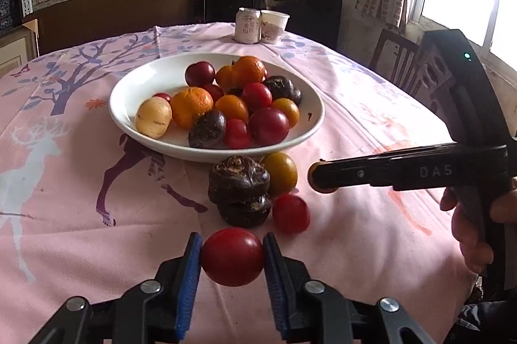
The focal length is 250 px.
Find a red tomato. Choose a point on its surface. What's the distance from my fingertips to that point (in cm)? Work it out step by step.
Where the fingertips would meet: pixel (231, 243), depth ≈ 13.1 cm
Red tomato: pixel (231, 255), depth ≈ 10.7 cm
Forward = object depth - fingertip depth = 10.7 - 13.1 = -2.4 cm
Right of the fingertips ≈ 0.0 cm
Down from the fingertips ≈ -0.1 cm
Total distance = sqrt(forward^2 + right^2 + down^2) = sqrt((-2.4)^2 + 0.0^2 + (-0.1)^2) = 2.4 cm
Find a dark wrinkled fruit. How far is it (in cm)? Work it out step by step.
Position in the image: (209, 130)
Opposite edges: (191, 128), (225, 129)
Span in pixels = sqrt((225 - 191)^2 + (129 - 128)^2) = 34 px
Real span ≈ 3.1 cm
Distance = focal length * real span / span in pixels = 250 * 3.1 / 34 = 22.8 cm
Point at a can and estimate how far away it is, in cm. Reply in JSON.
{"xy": [247, 18], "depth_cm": 52.0}
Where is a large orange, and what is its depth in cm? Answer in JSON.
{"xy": [193, 102], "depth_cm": 23.9}
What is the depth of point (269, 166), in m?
0.199
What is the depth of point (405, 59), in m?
0.749
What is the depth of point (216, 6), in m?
1.063
